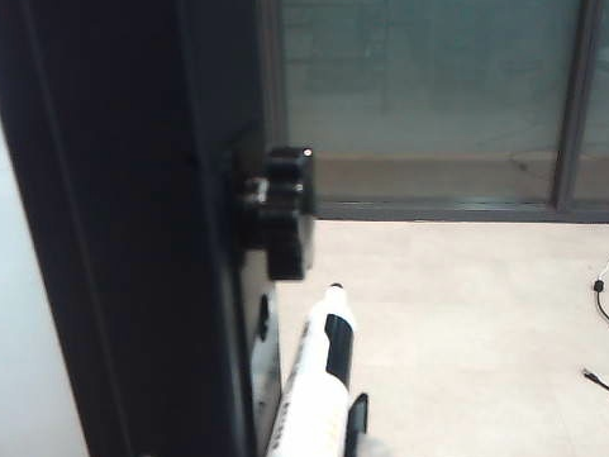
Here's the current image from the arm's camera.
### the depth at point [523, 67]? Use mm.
Point [523, 67] sits about 1959 mm away.

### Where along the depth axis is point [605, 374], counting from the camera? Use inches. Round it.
Its depth is about 53 in.

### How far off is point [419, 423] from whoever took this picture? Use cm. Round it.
Roughly 124 cm.

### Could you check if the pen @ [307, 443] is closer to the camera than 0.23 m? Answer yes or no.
Yes.

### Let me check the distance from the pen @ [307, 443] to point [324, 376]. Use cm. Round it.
Around 2 cm.

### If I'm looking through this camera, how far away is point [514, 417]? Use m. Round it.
It's 1.24 m away.

